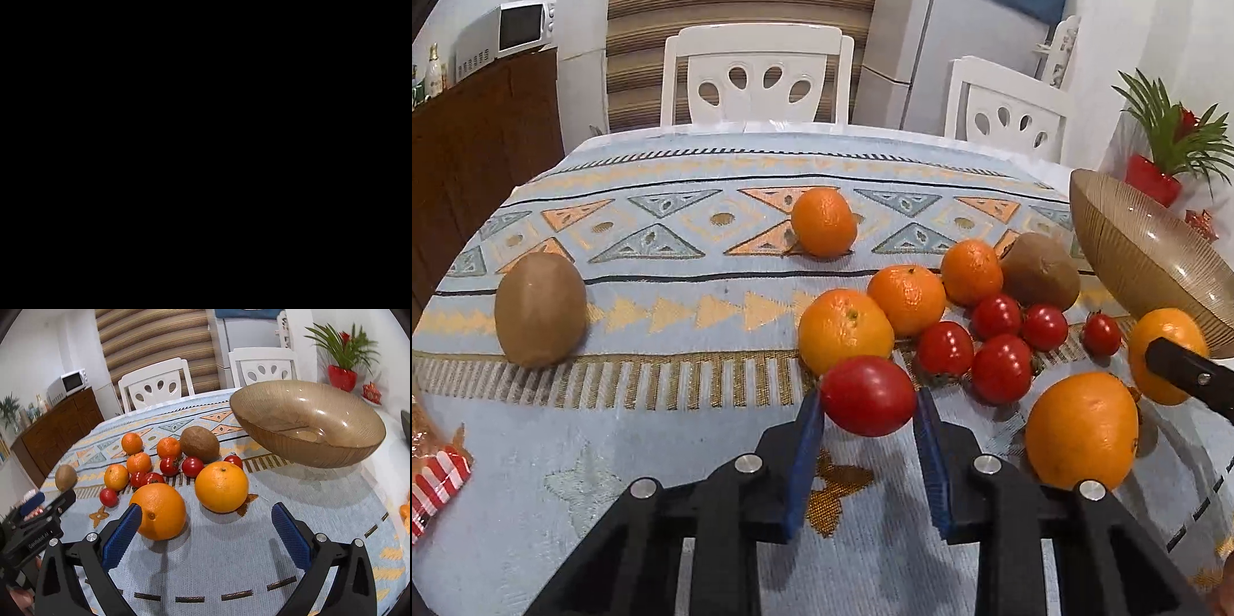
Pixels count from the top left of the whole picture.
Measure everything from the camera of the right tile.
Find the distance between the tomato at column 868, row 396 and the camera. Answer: The camera is 10.6 cm from the tomato at column 868, row 396.
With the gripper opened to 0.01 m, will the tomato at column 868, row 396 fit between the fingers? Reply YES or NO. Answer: NO.
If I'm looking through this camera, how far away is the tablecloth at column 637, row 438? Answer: Looks like 11.9 cm.
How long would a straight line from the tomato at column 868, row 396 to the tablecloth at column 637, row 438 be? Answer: Approximately 10.2 cm.
